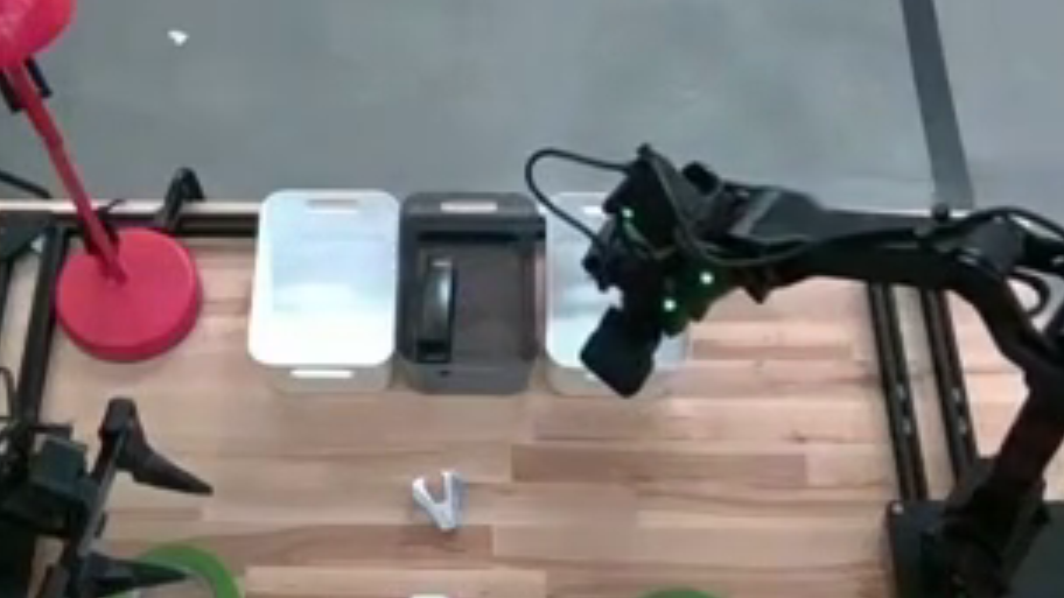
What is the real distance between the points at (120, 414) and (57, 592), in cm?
15.1
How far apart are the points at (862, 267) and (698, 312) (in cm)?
19.3
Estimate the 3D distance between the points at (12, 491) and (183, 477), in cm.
12.9
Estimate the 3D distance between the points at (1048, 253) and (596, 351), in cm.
36.3
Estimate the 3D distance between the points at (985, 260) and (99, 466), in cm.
66.3
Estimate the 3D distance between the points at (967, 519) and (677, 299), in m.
0.30
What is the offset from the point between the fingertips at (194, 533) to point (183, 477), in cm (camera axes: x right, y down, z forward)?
-1.1, -4.4, 1.1
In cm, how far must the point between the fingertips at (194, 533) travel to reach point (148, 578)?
5.1
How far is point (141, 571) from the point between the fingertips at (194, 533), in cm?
5.2
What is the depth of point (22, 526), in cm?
86.3
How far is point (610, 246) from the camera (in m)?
0.99
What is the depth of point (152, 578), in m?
0.85
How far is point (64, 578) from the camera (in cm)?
82.2
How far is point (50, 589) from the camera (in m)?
0.82
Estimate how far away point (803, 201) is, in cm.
84.4
